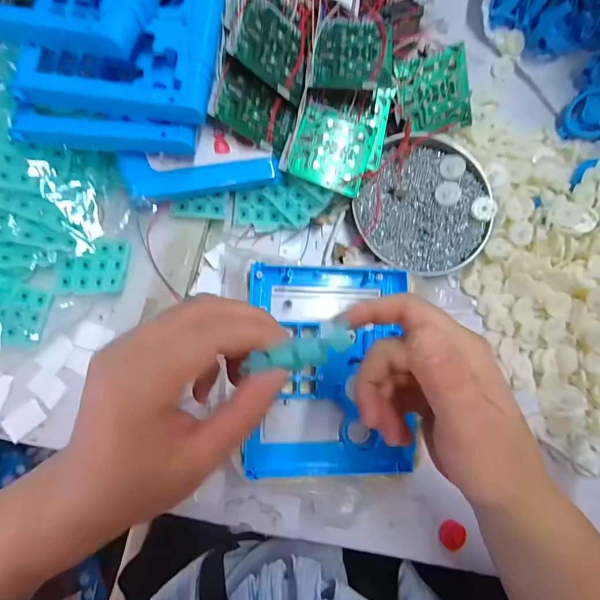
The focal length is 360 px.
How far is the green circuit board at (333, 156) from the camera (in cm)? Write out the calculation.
Endpoints: (343, 112), (318, 186)
True size ≈ 7.1 cm
Size in the image = √((343 − 318)² + (186 − 112)²) = 78 px
Depth = focal length × true size ÷ size in the image = 360 × 7.1 ÷ 78 = 32.8 cm
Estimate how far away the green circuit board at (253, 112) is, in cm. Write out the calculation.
Endpoints: (217, 81), (288, 136)
True size ≈ 7.7 cm
Size in the image = √((288 − 217)² + (136 − 81)²) = 90 px
Depth = focal length × true size ÷ size in the image = 360 × 7.7 ÷ 90 = 30.8 cm
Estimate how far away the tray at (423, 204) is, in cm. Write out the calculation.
Endpoints: (350, 204), (496, 204)
True size ≈ 14.0 cm
Size in the image = 496 − 350 = 146 px
Depth = focal length × true size ÷ size in the image = 360 × 14.0 ÷ 146 = 34.5 cm
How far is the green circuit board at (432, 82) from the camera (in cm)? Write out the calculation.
Endpoints: (428, 52), (438, 131)
True size ≈ 7.6 cm
Size in the image = √((438 − 428)² + (131 − 52)²) = 80 px
Depth = focal length × true size ÷ size in the image = 360 × 7.6 ÷ 80 = 34.2 cm
